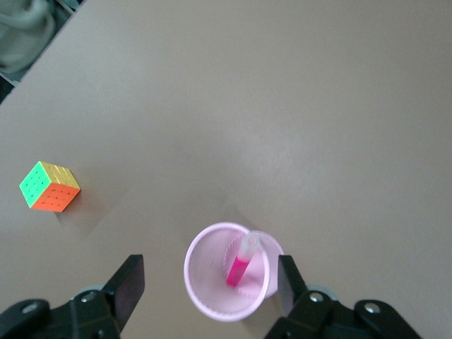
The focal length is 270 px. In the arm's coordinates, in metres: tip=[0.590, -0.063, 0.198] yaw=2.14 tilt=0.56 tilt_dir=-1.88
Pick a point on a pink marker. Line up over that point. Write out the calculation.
Pink marker: pixel (250, 243)
Going straight down, the gripper lands at: (280, 270)
Gap right in the picture ≈ -0.002 m
Gap up in the picture ≈ 0.025 m
Picture right, in the arm's axes = (cos(yaw), sin(yaw)) = (cos(2.14), sin(2.14)) = (-0.539, 0.842)
Picture up, in the arm's axes = (-sin(yaw), cos(yaw)) = (-0.842, -0.539)
Move = gap right × picture right + gap up × picture up = -0.002 × (-0.539, 0.842) + 0.025 × (-0.842, -0.539) = (-0.020, -0.015) m
Goal = tip + move = (0.590, -0.063) + (-0.020, -0.015) = (0.570, -0.078) m
Distance to move = √((-0.020)² + (-0.015)²) = 0.025 m
Lined up to begin with (within 0.02 m)? 0.025 ≥ 0.02, so no
